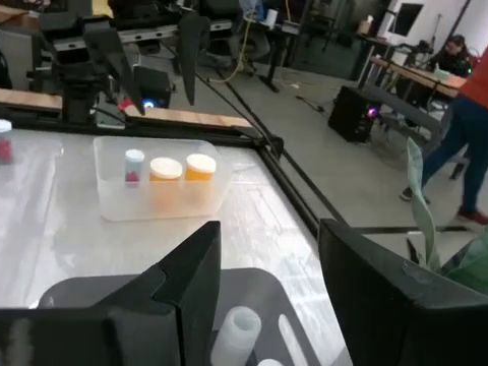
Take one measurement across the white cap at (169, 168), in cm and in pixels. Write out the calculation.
True size: about 4.2 cm
Edges: (150, 168), (182, 168)
Size in the image = 182 - 150 = 32 px
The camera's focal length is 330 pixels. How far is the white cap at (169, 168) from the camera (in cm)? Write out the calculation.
Distance = focal length * true size / size in the image = 330 * 4.2 / 32 = 43.3 cm
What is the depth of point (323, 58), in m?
4.798
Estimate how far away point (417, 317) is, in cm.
6.1
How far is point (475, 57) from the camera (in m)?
3.238
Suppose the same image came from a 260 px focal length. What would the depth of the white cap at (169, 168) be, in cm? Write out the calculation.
Distance = focal length * true size / size in the image = 260 * 4.2 / 32 = 34.1 cm
